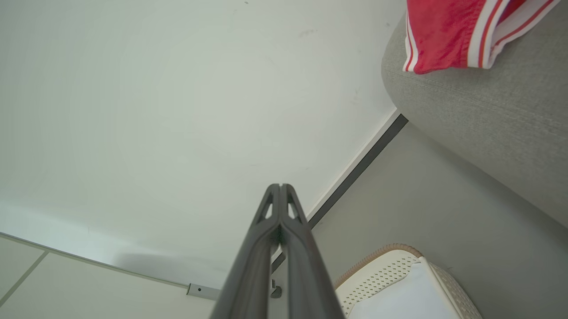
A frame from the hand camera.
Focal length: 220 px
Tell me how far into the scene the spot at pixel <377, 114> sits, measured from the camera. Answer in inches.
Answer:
Approx. 27.6 inches.
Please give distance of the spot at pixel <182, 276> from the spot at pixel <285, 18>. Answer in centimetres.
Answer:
Approx. 120.6 centimetres.
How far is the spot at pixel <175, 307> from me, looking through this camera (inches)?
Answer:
Approx. 33.4 inches.
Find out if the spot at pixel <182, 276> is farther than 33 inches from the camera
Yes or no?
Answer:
Yes.
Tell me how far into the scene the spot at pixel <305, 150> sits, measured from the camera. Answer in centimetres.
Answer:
Approx. 75.4 centimetres.
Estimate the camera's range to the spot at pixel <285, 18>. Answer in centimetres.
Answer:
Approx. 54.2 centimetres.
